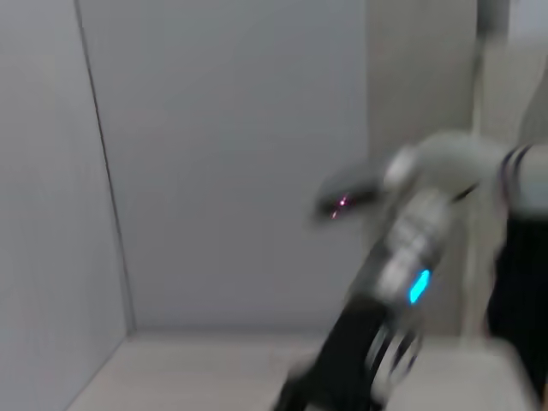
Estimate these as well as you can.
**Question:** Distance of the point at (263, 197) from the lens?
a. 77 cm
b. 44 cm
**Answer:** a

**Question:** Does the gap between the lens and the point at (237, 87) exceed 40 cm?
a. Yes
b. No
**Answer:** a

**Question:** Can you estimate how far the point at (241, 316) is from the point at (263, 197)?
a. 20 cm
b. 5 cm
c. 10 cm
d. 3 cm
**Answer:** a

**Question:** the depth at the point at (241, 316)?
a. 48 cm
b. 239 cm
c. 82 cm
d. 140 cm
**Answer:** c

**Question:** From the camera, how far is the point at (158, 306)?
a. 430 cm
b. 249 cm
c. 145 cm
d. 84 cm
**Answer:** d

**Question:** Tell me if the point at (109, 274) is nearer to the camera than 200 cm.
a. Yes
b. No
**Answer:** a

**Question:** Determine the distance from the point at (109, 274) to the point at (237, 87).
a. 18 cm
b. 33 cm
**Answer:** b

